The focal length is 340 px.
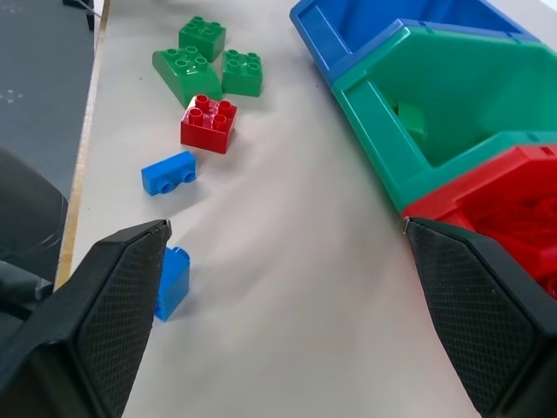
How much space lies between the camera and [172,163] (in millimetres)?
202

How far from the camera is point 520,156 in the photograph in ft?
0.58

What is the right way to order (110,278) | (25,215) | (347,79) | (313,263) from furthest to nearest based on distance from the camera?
(25,215) > (347,79) > (313,263) > (110,278)

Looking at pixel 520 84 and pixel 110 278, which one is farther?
pixel 520 84

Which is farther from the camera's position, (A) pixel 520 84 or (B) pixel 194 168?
(A) pixel 520 84

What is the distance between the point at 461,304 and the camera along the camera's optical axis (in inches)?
2.90

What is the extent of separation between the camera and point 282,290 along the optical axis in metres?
0.19

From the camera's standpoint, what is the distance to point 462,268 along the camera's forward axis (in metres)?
0.07

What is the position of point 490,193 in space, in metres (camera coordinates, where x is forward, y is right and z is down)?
(0.188, 0.119, -0.008)

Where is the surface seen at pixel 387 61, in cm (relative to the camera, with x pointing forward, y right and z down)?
(25.0, 8.3, -10.7)

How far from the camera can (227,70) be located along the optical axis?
27.4 centimetres

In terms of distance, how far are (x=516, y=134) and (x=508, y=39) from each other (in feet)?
0.45

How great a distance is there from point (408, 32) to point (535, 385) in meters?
0.24

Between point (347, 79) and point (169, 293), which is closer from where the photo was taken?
point (169, 293)

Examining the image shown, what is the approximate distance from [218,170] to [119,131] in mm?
74

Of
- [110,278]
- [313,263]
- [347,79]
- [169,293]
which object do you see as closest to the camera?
[110,278]

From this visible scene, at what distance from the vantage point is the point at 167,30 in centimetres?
33.4

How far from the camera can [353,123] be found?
0.827 feet

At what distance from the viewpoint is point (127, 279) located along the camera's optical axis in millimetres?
71

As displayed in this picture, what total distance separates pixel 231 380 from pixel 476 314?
0.390 ft

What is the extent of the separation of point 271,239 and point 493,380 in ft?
0.50

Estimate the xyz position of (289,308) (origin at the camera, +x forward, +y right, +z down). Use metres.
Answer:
(0.184, 0.008, 0.054)

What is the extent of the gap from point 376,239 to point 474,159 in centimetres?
7.4
